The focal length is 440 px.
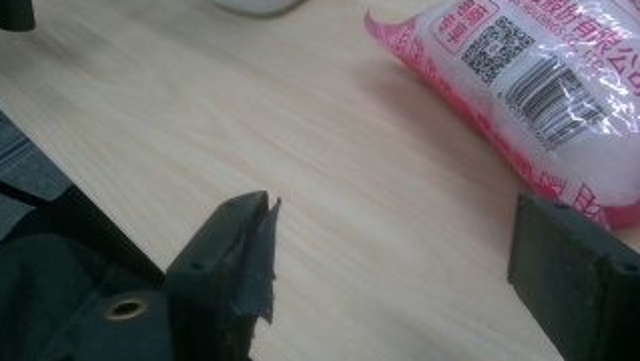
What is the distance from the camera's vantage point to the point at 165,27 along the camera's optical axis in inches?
11.96

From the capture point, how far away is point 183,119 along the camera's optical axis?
0.238 m

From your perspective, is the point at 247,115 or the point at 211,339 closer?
the point at 211,339

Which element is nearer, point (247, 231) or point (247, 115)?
point (247, 231)

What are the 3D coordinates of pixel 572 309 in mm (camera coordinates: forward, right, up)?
(72, 44, -22)

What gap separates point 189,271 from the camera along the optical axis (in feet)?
0.217

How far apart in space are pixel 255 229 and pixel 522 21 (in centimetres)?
12.7

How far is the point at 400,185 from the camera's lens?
0.182m

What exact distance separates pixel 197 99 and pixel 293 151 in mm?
75

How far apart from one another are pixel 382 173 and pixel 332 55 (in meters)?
0.092

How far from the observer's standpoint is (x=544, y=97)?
0.450 feet

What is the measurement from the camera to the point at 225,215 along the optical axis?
8.5cm

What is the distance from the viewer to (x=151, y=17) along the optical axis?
317 millimetres

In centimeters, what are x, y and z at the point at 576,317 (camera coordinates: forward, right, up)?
(7.0, 4.4, -2.3)

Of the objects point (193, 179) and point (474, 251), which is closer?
point (474, 251)

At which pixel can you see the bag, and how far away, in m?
[610,81], 0.129 m

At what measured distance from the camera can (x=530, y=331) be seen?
0.134 meters

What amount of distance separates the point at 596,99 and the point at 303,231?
4.47 inches
